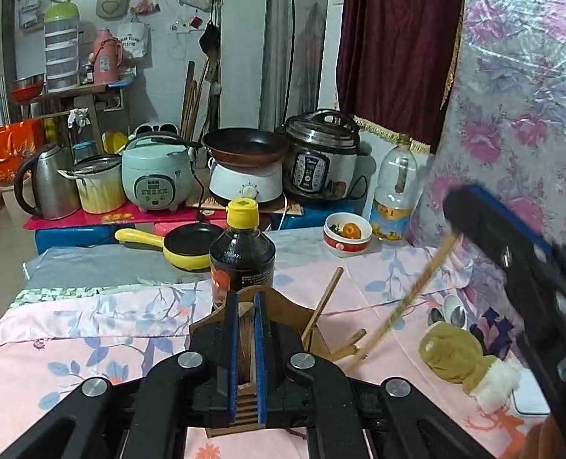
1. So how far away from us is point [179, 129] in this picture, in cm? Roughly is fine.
Somewhere near 216 centimeters.
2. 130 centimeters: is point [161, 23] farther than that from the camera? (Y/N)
Y.
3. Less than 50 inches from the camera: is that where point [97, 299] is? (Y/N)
Y.
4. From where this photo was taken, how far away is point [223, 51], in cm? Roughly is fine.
It's roughly 182 centimeters from the lens.
